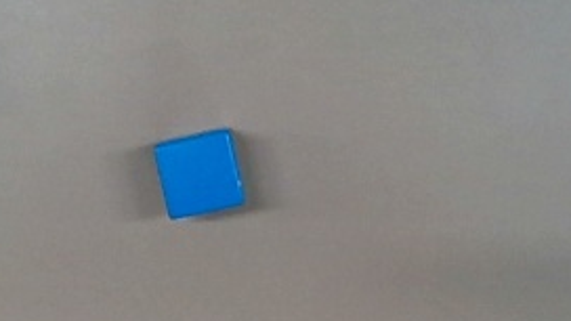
- grip width for the blue block: 2.2in
